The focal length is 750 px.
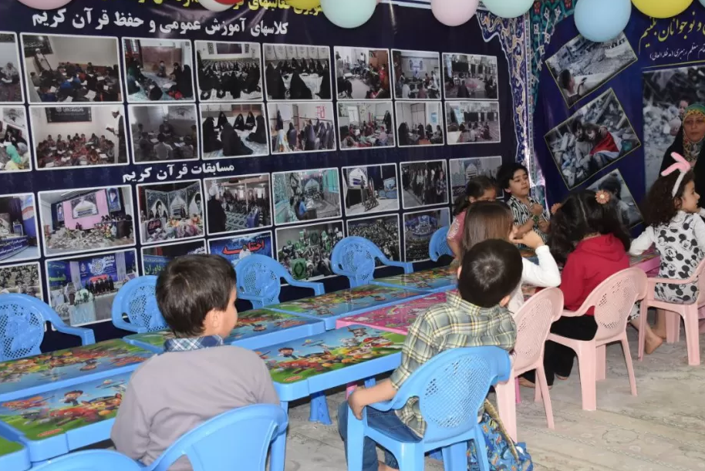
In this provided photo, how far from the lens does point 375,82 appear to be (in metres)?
6.56

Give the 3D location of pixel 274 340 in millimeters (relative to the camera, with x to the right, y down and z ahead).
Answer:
(-358, 481, 3439)

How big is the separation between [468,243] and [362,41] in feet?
11.5

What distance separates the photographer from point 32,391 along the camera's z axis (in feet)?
9.23

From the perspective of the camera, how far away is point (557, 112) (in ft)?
24.9

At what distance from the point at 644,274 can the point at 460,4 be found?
2.36 meters

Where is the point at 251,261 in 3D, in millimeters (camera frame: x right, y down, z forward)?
(-684, 177, 5078)

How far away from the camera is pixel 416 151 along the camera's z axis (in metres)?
6.92

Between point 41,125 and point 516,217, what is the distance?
137 inches

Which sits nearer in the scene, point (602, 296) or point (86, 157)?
point (602, 296)

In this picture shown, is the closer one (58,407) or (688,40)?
(58,407)

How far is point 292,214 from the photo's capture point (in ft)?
20.0

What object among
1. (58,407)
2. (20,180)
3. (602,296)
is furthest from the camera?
(20,180)

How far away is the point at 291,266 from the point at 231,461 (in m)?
3.94

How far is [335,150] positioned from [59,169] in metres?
2.28

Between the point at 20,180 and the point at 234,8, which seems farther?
the point at 234,8

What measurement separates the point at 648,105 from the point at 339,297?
13.6 ft

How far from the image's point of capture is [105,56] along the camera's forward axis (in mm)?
5037

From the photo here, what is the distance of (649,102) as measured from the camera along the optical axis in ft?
22.5

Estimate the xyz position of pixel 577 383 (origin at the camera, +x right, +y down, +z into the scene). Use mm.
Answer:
(1377, 907, 4539)

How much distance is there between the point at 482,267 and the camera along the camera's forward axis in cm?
260

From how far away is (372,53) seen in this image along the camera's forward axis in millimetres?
6537

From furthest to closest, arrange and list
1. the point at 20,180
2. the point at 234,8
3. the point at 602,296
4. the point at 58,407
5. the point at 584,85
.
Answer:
the point at 584,85 > the point at 234,8 > the point at 20,180 > the point at 602,296 > the point at 58,407
